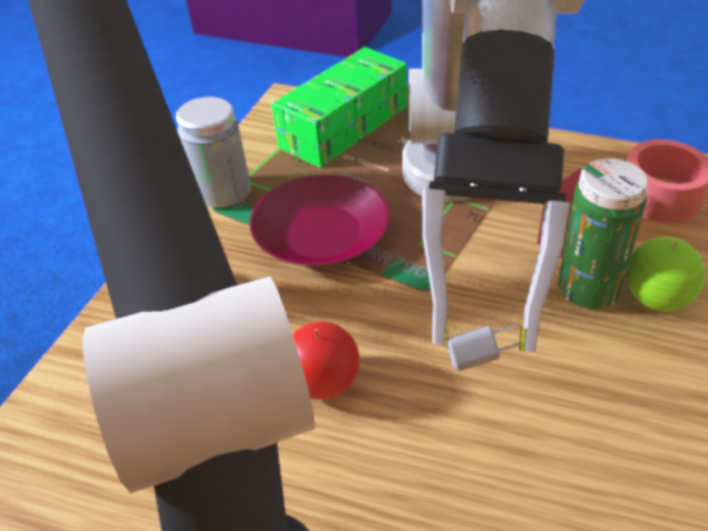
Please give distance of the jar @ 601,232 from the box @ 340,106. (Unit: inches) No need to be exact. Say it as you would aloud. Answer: Fifteen inches
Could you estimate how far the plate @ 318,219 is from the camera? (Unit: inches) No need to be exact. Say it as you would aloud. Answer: Thirty-two inches
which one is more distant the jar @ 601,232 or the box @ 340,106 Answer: The box
